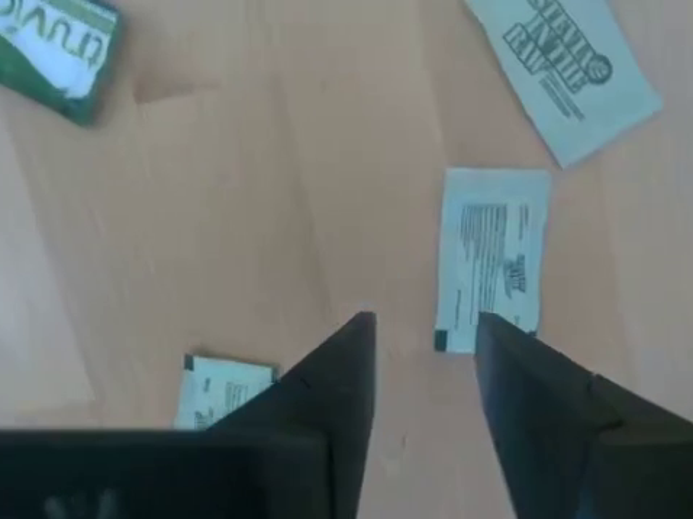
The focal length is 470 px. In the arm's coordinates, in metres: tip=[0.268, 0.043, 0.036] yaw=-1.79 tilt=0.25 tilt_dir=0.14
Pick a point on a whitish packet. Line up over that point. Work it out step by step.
Whitish packet: pixel (493, 260)
Going straight down, the gripper lands at: (429, 304)
Gap right in the image ≈ 0.019 m
Gap up in the image ≈ 0.015 m
Image right, in the arm's axes = (cos(yaw), sin(yaw)) = (cos(-1.79), sin(-1.79)) = (-0.217, -0.976)
Image up, in the arm's axes = (-sin(yaw), cos(yaw)) = (0.976, -0.217)
Move = gap right · image right + gap up · image up = 0.019 · (-0.217, -0.976) + 0.015 · (0.976, -0.217) = (0.011, -0.022) m
Target = tip + move = (0.268, 0.043) + (0.011, -0.022) = (0.279, 0.021) m
Distance to move = √(0.011² + (-0.022)²) = 0.025 m
Lined up already (within 0.02 m)? 0.025 ≥ 0.02, so no
